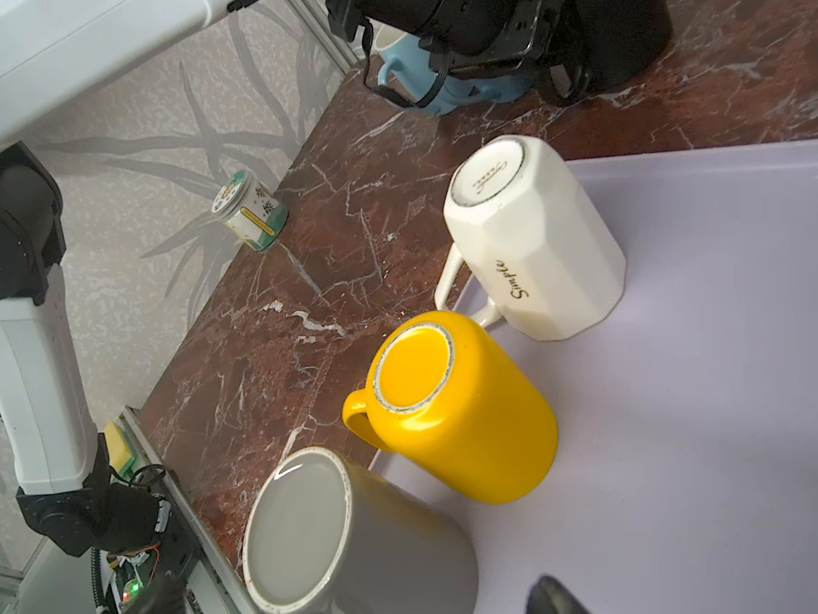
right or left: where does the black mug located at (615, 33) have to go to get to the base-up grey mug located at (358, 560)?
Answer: Left
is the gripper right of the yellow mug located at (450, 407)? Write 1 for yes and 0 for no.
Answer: 0
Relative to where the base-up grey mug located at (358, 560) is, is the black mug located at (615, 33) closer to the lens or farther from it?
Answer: Farther
